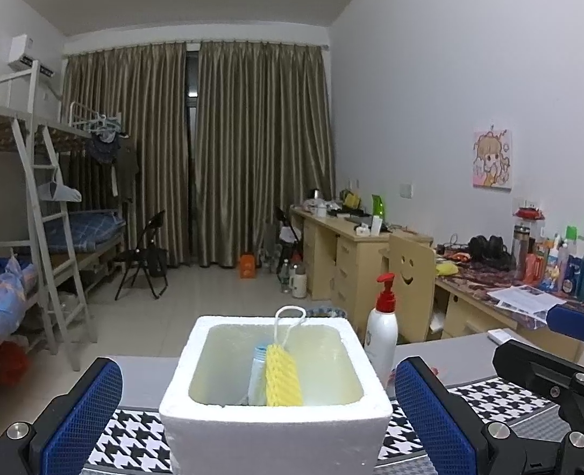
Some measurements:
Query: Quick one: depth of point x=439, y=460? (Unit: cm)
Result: I'd estimate 7.2 centimetres.
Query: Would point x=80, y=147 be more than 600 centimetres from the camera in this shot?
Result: No.
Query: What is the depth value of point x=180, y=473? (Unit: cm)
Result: I'd estimate 20.2 centimetres.
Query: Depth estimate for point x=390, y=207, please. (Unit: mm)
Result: 2616 millimetres, roughly.
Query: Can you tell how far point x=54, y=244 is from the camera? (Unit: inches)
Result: The camera is 92.7 inches from point x=54, y=244.
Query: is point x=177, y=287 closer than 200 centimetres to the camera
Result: No.
